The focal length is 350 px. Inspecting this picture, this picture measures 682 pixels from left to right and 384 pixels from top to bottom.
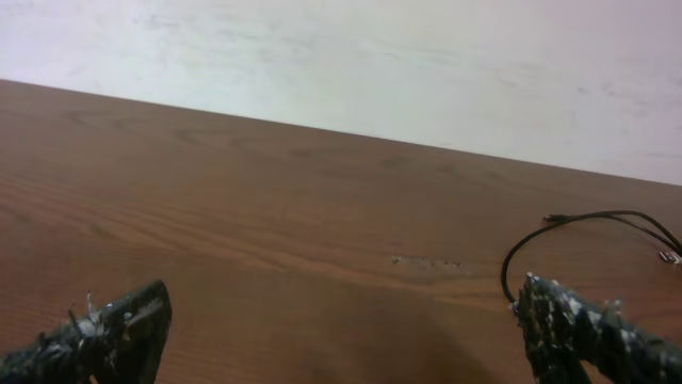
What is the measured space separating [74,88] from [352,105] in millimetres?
531

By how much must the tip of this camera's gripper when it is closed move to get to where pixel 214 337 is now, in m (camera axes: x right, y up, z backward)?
(-0.093, -0.077, -0.166)

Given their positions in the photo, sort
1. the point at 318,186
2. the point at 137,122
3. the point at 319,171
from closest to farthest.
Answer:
the point at 318,186, the point at 319,171, the point at 137,122

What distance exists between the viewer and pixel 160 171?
0.447 metres

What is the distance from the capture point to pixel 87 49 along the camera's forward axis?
0.606 metres

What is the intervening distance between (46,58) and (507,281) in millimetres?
828

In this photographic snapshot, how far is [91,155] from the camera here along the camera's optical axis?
1.519ft

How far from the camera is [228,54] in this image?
0.575 m

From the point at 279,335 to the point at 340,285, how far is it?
73mm

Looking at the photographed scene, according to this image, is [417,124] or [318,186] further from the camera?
[417,124]

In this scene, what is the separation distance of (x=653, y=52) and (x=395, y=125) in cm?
37.3

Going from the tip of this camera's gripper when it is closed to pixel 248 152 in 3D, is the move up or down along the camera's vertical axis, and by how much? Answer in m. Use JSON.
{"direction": "up", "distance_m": 0.092}

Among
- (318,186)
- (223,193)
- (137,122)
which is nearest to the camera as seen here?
(223,193)

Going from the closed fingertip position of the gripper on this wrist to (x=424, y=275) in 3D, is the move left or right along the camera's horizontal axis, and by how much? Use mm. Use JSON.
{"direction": "right", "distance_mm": 85}

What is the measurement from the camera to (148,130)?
54.2 centimetres

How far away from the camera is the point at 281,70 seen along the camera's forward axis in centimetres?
57.6

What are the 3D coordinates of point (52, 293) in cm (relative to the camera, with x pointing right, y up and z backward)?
(-23.2, -8.4, -27.8)

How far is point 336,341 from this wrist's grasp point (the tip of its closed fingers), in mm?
192

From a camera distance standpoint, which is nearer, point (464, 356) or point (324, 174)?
point (464, 356)

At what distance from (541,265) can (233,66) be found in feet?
1.755

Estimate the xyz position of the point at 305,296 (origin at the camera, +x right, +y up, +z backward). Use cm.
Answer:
(-2.8, -9.2, -30.2)

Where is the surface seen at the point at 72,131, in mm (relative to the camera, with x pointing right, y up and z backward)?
(-397, 88, -513)

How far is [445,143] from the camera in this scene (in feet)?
1.963

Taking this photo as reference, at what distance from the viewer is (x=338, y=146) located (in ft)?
1.844

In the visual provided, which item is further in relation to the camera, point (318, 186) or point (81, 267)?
point (318, 186)

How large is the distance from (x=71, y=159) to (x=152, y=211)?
176 millimetres

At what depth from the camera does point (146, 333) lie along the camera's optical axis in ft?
0.267
